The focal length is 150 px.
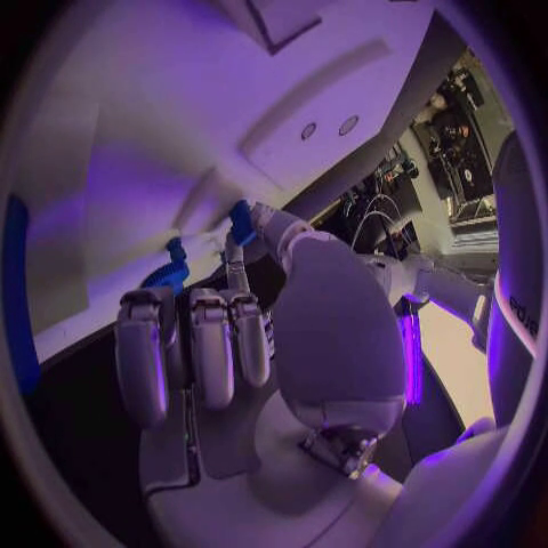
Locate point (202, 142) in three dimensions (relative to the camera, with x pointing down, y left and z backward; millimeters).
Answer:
(-53, 33, -62)

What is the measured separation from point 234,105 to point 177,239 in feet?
0.326

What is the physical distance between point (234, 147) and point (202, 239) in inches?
3.87

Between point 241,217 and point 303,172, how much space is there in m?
0.084

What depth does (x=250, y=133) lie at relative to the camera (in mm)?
75

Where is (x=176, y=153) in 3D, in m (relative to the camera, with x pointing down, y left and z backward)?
(-0.046, 0.044, -0.057)

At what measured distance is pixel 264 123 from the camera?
73 mm

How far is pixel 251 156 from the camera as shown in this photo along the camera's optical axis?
0.085 metres

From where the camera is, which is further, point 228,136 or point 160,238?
point 160,238

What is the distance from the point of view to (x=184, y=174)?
7.1cm

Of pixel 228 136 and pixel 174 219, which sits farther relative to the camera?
pixel 174 219

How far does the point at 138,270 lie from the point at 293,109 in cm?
15.6

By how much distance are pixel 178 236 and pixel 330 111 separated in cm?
14.2

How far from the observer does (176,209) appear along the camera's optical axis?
90mm

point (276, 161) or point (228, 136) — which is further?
point (276, 161)

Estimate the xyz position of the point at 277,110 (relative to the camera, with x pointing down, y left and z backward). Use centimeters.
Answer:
(-7.4, -0.5, -6.8)

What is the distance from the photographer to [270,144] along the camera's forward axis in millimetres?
83

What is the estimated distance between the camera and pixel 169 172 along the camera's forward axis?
6.3 centimetres

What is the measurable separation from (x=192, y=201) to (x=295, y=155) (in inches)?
3.33

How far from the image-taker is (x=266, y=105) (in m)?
0.063

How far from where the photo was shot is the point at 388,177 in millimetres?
979
